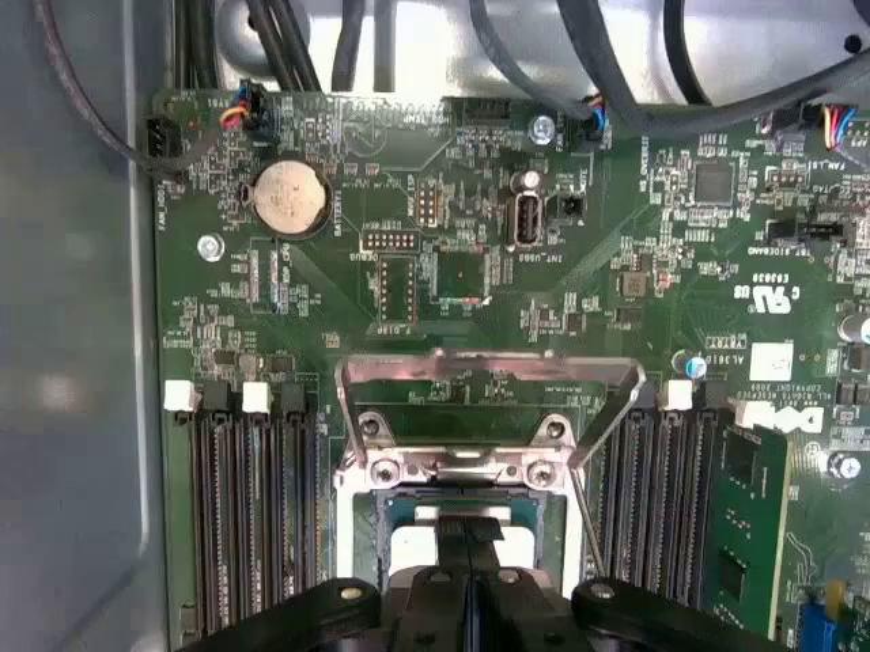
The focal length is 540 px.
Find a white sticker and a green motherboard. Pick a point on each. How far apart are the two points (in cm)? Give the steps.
White sticker: at (771, 361), depth: about 16.5 cm
Green motherboard: at (612, 204), depth: about 15.9 cm
Difference across the image: about 7.0 cm
Depth difference = 16.5 - 15.9 = 0.6 cm
Straight-line distance = sqrt(difference across the image^2 + depth difference^2) = sqrt(7.0^2 + 0.6^2) = 7.0 cm
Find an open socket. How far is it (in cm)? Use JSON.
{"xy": [462, 470], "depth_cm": 15.2}
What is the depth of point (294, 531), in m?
0.165
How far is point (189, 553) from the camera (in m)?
0.166
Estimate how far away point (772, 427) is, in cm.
16.7
